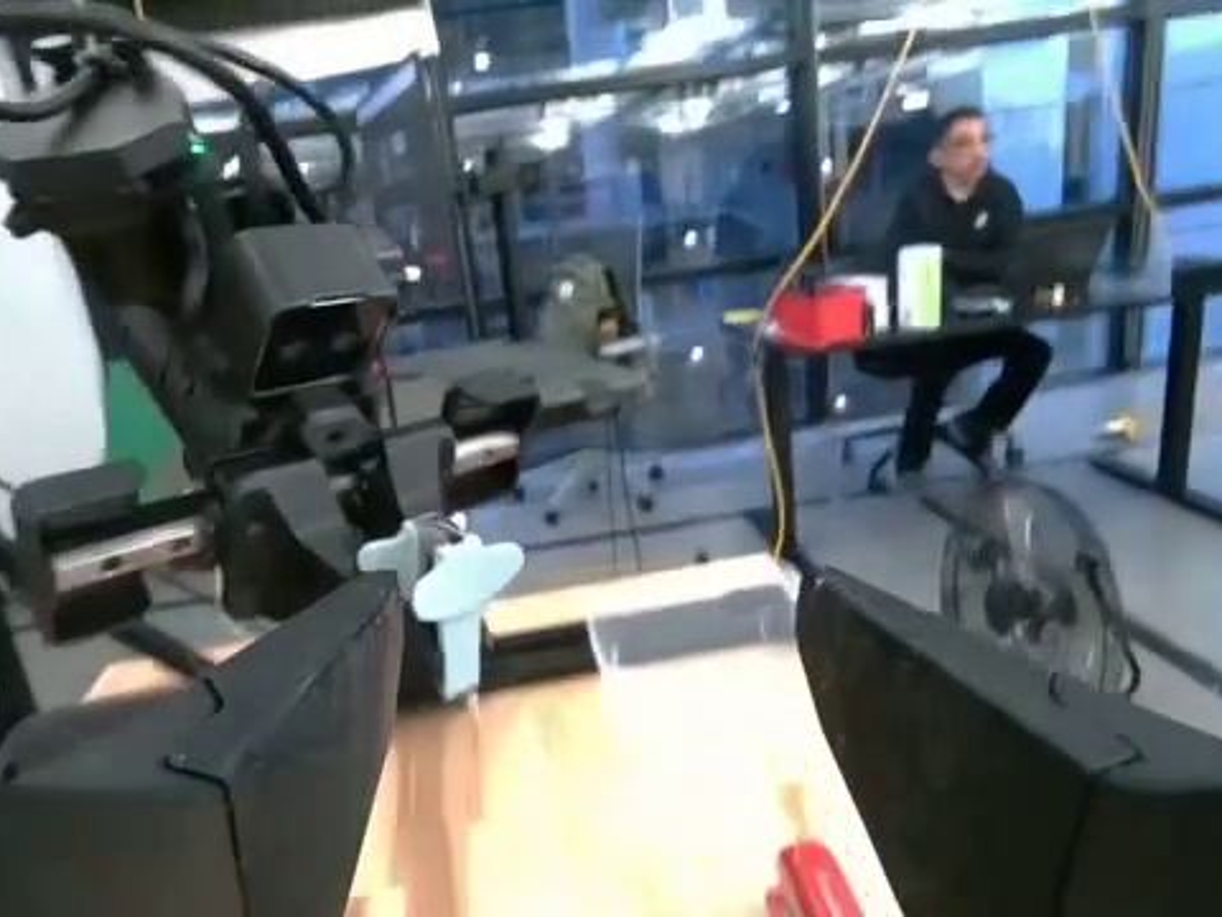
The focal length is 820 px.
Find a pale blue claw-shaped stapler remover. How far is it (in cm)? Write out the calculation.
Pixel: (454, 571)
Edges: (419, 618), (523, 553)
Size in pixels = √((523 - 419)² + (618 - 553)²) = 123 px
Real size ≈ 3.4 cm
Depth = focal length · real size / size in pixels = 820 · 3.4 / 123 = 22.7 cm
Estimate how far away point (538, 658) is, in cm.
80.6
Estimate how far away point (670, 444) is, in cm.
406.6
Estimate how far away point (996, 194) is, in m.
2.833
